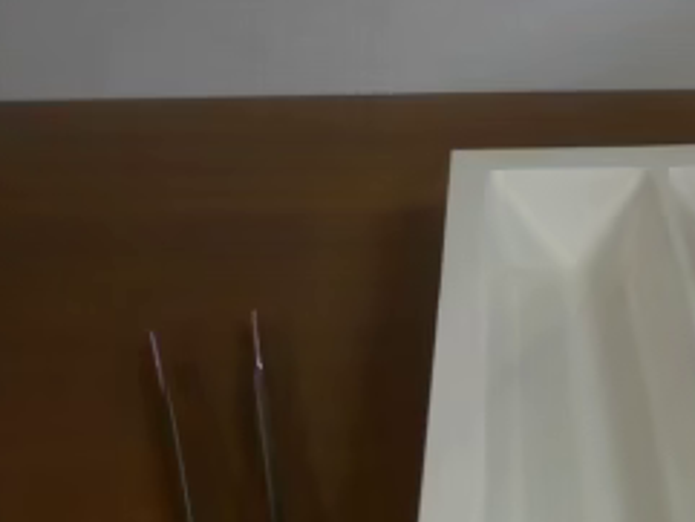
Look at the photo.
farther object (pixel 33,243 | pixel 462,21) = pixel 462,21
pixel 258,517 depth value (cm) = 33
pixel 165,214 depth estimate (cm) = 52
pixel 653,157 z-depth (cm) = 40
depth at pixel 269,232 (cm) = 49
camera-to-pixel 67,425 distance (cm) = 39
